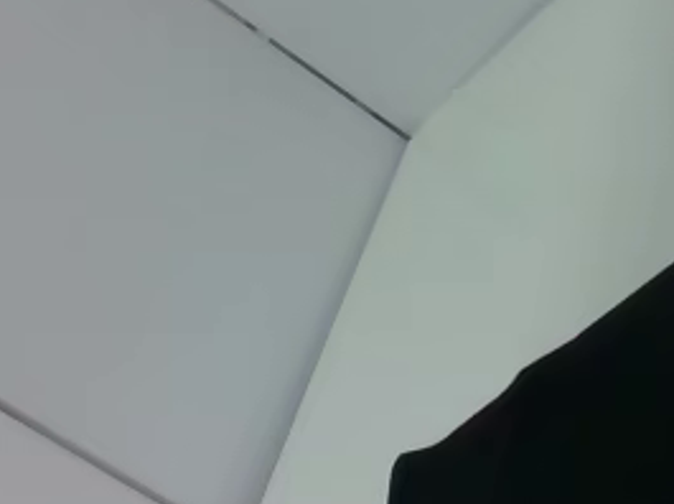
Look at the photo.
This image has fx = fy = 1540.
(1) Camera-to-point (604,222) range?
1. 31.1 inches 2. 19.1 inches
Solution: 1
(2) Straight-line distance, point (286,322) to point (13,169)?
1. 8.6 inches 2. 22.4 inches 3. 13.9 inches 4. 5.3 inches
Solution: 1
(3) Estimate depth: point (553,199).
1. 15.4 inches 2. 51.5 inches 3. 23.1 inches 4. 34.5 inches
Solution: 4
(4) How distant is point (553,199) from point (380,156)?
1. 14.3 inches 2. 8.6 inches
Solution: 1
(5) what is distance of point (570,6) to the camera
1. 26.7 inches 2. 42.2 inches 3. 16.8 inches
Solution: 2
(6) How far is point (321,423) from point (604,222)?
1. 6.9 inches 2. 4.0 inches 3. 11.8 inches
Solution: 3
